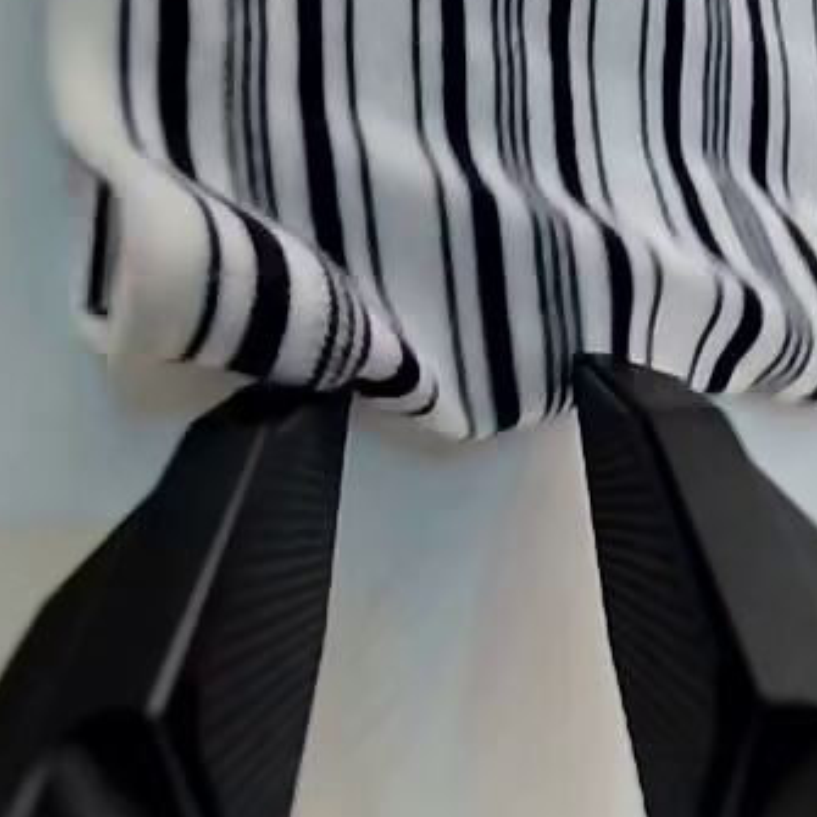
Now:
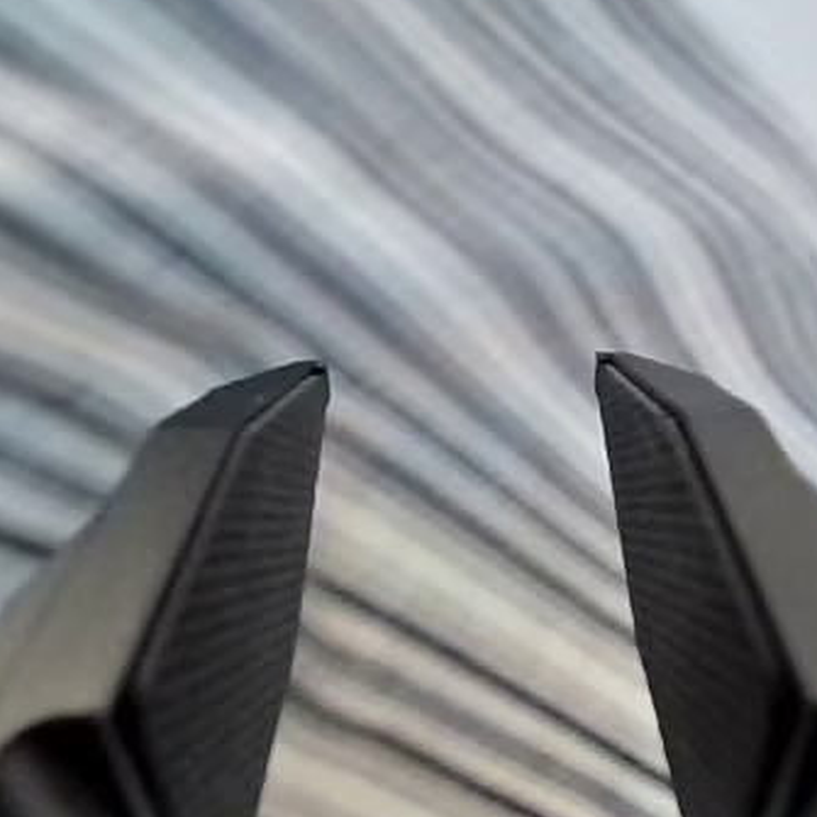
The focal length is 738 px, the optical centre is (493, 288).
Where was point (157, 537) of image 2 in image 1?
on the gripper
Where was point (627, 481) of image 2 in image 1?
on the gripper
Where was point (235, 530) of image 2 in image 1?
on the gripper
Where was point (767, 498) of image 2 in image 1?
on the gripper
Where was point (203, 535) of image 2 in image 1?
on the gripper
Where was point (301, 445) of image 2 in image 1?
on the gripper
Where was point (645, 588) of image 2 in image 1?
on the gripper
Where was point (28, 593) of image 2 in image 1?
on the gripper
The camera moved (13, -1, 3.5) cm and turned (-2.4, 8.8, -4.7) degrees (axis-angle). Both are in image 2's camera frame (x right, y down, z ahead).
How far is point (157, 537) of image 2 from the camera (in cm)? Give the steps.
Same point in image 1: it moves with the camera, so can't triangulate
Depth by eye ≈ 6.2 cm
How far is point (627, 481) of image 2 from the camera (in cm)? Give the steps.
Same point in image 1: it moves with the camera, so can't triangulate
Depth by eye ≈ 8.9 cm
